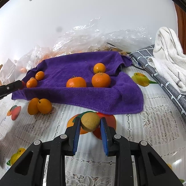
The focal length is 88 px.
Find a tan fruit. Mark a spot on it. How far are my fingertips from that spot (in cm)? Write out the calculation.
Where the fingertips would meet: at (90, 121), depth ≈ 12.9 cm
Tan fruit: at (90, 123), depth ≈ 10.4 cm
Forward = object depth − fingertip depth = 10.4 − 12.9 = -2.5 cm
Right of the fingertips ≈ -0.1 cm
Down from the fingertips ≈ -0.5 cm
Straight-line distance = √(forward² + right² + down²) = √((-2.5)² + (-0.1)² + (-0.5)²) = 2.6 cm
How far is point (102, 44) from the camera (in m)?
0.29
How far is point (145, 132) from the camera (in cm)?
11.2
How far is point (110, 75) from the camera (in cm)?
21.0
